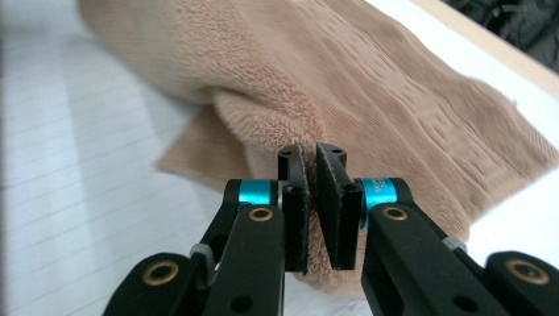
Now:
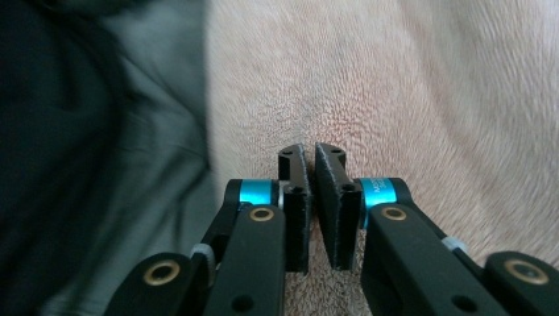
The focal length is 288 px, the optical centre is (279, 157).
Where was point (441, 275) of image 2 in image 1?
on the gripper
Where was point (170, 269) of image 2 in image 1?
on the gripper
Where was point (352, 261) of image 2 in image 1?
on the gripper
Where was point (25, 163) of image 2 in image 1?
out of view
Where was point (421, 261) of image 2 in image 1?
on the gripper
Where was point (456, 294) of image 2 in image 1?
on the gripper
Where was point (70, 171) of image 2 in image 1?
out of view
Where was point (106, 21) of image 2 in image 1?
out of view
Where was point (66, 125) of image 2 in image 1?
out of view
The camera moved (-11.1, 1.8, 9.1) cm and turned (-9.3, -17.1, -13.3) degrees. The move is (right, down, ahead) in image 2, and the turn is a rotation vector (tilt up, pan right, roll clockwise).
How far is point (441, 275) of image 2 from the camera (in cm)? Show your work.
Same point in image 1: it moves with the camera, so can't triangulate
Depth ≈ 5.1 cm
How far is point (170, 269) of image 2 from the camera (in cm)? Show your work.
Same point in image 1: it moves with the camera, so can't triangulate
Depth ≈ 5.7 cm
